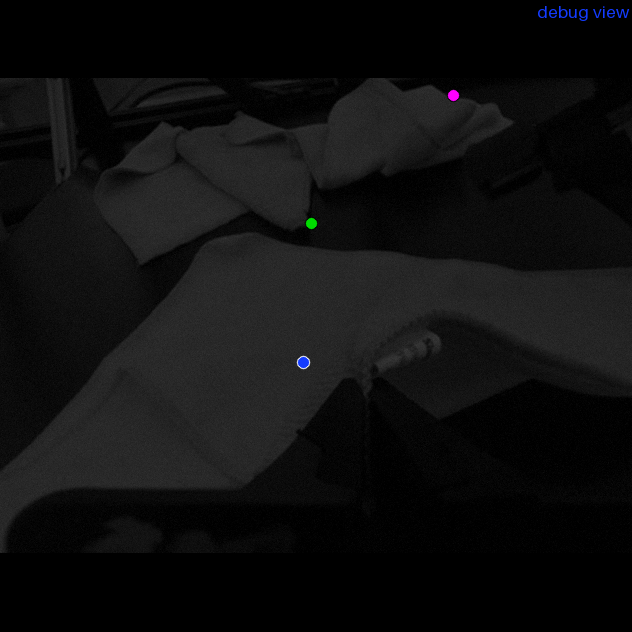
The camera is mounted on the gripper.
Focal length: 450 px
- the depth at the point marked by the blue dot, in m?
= 0.242
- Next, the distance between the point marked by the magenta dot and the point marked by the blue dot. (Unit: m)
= 0.450
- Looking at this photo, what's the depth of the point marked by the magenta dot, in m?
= 0.538
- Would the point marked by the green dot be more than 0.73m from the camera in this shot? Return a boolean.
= false
